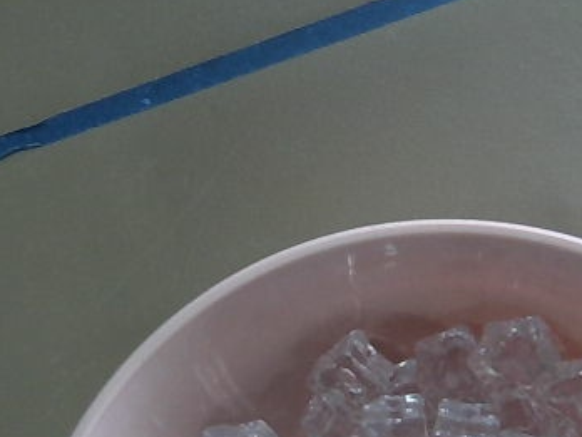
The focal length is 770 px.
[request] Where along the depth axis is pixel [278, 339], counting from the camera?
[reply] 0.216 m
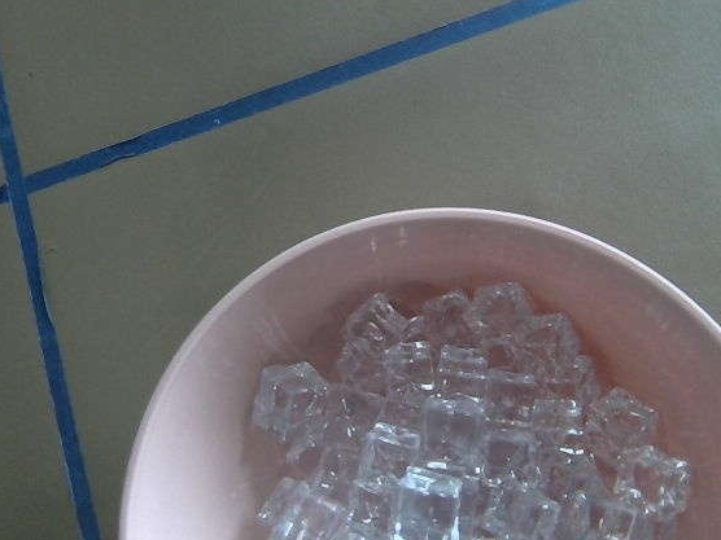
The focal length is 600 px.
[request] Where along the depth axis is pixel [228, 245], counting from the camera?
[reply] 0.298 m
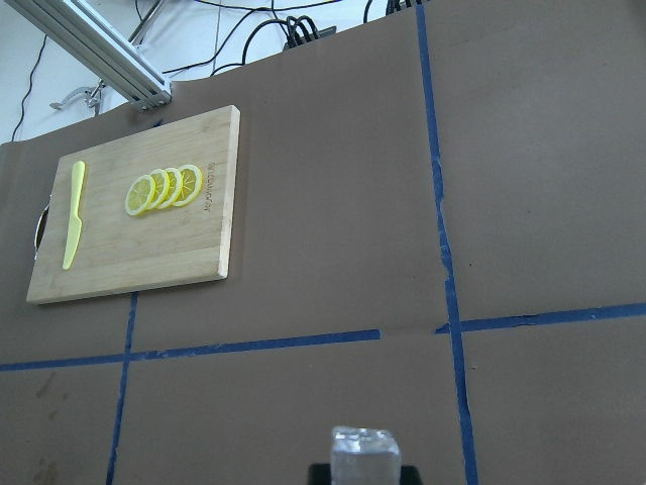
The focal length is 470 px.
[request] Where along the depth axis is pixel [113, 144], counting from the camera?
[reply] 0.701 m
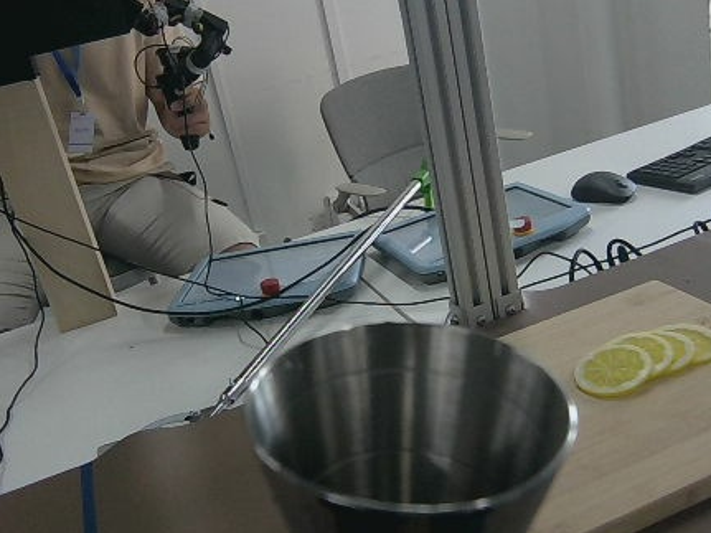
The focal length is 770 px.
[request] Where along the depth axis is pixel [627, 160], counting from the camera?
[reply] 1.456 m
